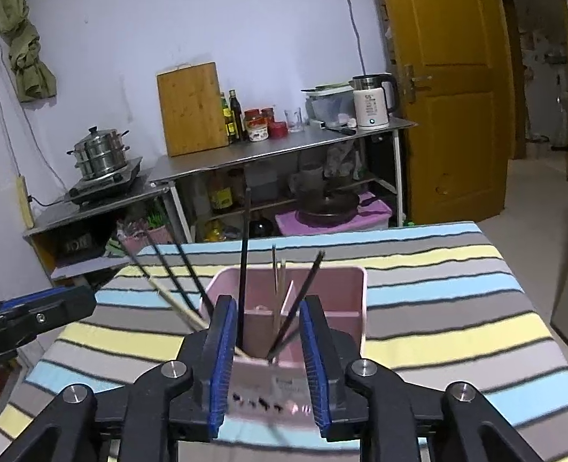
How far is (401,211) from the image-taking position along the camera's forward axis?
155.1 centimetres

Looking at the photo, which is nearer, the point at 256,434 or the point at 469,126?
the point at 256,434

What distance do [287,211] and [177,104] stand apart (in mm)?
795

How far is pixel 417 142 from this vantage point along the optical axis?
152.9 cm

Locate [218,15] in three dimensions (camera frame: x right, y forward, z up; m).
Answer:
(-0.321, 1.405, 1.105)

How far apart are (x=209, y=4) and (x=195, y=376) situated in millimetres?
1798

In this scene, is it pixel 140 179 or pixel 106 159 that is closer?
pixel 106 159

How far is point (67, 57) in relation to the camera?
1.282 m

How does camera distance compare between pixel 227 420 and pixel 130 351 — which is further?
pixel 130 351

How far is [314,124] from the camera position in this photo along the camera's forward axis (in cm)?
163.4

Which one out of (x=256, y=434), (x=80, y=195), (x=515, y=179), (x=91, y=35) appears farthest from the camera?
(x=515, y=179)

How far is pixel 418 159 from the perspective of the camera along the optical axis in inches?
61.71

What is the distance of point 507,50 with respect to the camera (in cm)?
221.3

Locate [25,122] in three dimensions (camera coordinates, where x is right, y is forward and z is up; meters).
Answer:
(-1.321, 1.238, 0.555)

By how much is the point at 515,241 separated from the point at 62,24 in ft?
9.304

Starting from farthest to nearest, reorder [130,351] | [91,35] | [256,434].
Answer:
[91,35] → [130,351] → [256,434]

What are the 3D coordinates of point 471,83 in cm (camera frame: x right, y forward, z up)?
(104.4, 146.2, 79.8)

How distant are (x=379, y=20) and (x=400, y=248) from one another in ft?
5.328

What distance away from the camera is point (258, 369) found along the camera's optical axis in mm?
257

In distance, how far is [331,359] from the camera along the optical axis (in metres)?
0.085

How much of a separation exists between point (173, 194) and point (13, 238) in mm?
765

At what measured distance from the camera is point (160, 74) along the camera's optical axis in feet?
4.759

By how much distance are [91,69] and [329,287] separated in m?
1.724
